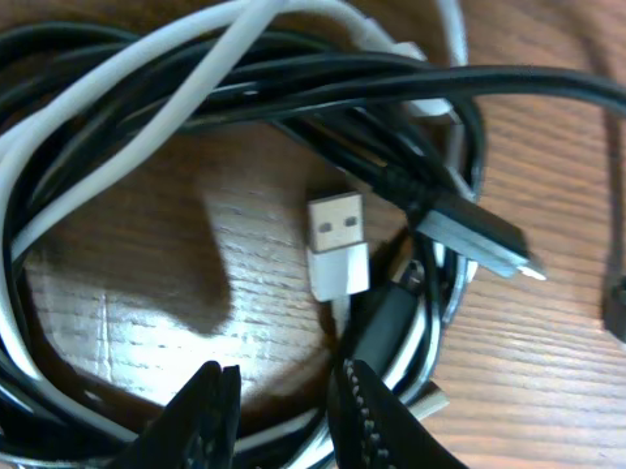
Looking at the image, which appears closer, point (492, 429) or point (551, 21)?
point (551, 21)

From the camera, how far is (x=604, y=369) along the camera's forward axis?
0.161 metres

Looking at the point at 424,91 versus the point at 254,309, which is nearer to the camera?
the point at 424,91

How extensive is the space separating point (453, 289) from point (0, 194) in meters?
0.100

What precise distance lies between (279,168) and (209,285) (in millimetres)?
32

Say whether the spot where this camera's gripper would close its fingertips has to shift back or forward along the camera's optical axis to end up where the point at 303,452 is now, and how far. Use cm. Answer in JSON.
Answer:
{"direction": "forward", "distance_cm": 2.0}

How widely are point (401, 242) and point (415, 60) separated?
0.150ft

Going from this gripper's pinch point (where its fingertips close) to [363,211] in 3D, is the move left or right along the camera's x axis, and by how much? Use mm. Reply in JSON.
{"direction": "right", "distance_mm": 19}

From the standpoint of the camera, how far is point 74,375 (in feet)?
0.319

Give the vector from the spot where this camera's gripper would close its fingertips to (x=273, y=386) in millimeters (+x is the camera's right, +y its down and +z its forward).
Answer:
(-4, 9, 22)

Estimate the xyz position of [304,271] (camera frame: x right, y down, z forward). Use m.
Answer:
(-0.002, 0.009, 0.104)

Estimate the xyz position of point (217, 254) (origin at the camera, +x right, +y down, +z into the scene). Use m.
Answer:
(-0.022, 0.005, 0.095)

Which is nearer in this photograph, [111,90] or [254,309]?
[111,90]

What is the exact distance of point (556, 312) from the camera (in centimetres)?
13.9

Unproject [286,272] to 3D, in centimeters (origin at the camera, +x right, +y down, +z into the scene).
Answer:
(-0.7, 0.9, 10.3)

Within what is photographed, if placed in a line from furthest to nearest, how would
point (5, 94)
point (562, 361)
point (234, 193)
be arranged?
point (562, 361), point (234, 193), point (5, 94)

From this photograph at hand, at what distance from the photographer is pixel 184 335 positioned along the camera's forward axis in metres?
0.102

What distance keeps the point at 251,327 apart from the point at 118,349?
32 mm

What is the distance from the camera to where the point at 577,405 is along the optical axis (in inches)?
6.58

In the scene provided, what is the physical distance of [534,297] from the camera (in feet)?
0.436

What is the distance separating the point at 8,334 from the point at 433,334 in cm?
9.6

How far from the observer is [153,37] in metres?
0.066

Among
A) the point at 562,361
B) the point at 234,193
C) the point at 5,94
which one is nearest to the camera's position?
the point at 5,94

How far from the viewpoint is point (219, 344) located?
4.17 inches

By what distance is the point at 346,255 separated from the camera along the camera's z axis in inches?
3.92

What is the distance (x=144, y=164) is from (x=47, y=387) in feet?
0.171

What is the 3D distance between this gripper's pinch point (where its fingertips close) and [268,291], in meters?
0.022
